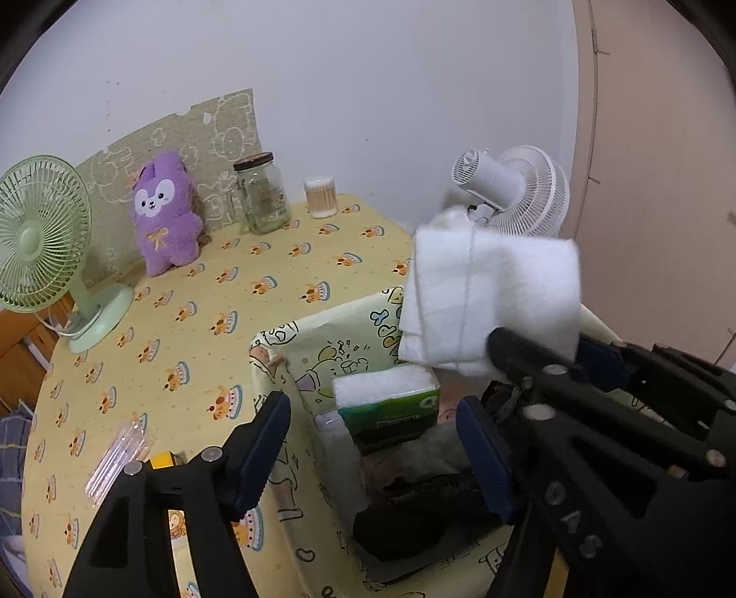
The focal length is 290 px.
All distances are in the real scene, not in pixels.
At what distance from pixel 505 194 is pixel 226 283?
582 mm

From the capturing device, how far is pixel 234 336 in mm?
298

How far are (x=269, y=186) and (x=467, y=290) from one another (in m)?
0.438

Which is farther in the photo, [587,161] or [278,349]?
[587,161]

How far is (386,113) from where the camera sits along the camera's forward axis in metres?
0.561

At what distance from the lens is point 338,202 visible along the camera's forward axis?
0.577 meters

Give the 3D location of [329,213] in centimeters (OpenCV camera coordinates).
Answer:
(-7.1, -15.9, 52.4)

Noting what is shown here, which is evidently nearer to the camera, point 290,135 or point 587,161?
point 290,135

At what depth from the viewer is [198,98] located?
0.386 metres

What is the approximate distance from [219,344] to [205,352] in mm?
19

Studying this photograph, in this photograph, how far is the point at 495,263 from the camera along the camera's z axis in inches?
4.59

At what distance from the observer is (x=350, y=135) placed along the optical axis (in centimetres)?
56.2

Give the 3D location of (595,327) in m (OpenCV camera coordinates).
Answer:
(0.137, 0.014, 0.137)

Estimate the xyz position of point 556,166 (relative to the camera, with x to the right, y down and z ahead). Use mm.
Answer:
(421, -307, 510)

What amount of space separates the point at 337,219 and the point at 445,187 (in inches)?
14.87

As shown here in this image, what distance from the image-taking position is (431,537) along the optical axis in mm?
109

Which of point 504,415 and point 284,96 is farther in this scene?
point 284,96

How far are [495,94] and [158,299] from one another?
916mm

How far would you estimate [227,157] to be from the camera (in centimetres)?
48.4

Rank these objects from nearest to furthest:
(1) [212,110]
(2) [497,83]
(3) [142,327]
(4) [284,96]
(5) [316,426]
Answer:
(5) [316,426] < (3) [142,327] < (1) [212,110] < (4) [284,96] < (2) [497,83]

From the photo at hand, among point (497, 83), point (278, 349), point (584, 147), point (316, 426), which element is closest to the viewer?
point (278, 349)

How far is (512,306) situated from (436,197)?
2.278 ft

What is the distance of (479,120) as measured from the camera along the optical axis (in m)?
0.644
